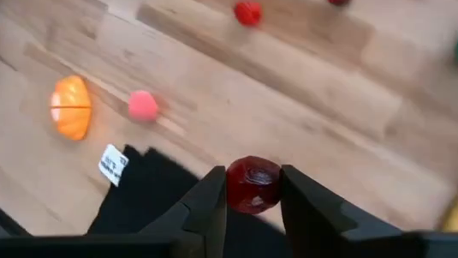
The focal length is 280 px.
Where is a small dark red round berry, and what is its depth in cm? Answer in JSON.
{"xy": [252, 185], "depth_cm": 9.7}
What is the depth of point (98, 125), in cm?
32.7
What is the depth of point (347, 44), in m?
0.245
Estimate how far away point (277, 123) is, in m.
0.266
